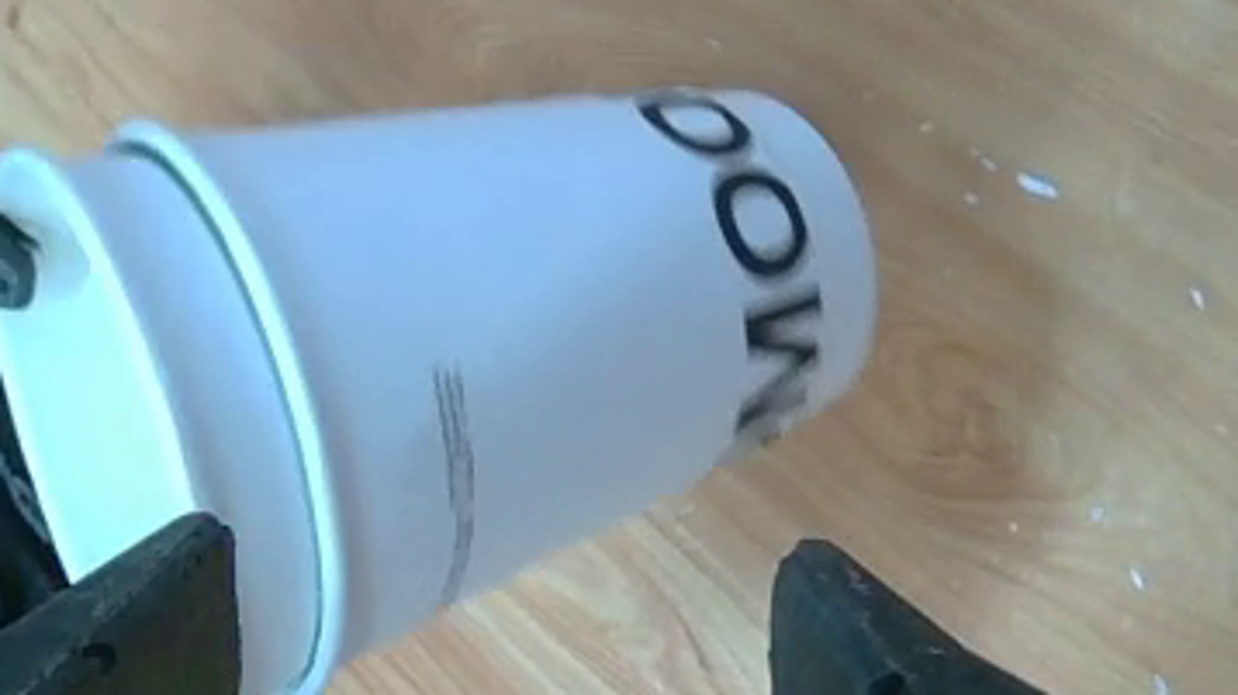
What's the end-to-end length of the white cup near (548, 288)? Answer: Around 0.144 m
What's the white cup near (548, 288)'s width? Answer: Around 0.076 m
